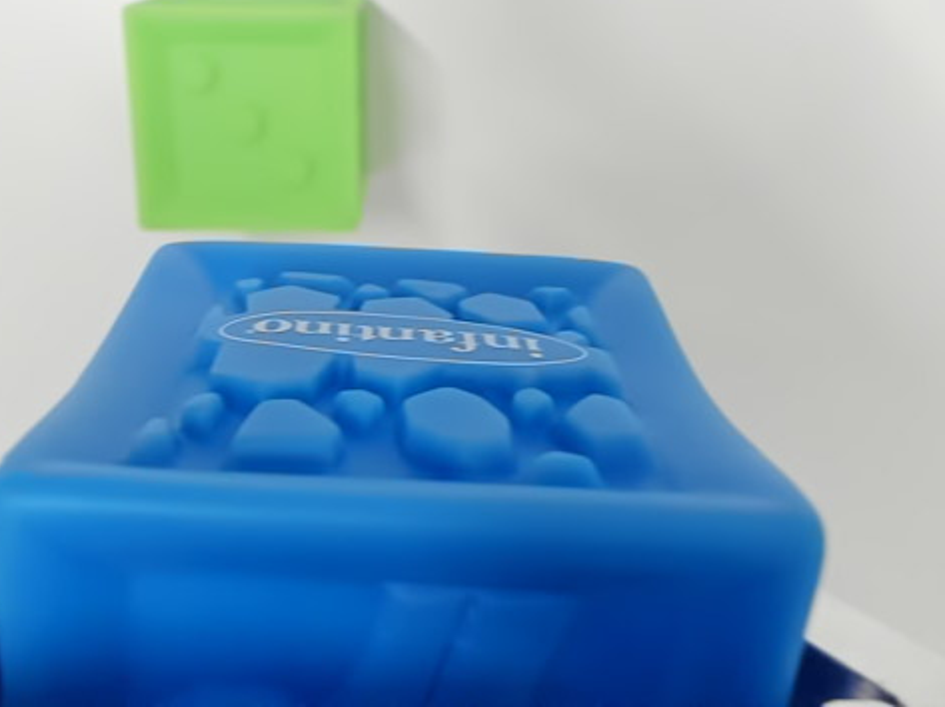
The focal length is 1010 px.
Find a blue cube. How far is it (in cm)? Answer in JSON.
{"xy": [268, 546], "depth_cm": 6.9}
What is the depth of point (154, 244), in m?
0.300
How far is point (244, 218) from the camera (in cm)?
24.6
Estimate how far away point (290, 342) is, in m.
0.088
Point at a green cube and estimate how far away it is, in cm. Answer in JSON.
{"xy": [246, 82], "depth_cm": 23.7}
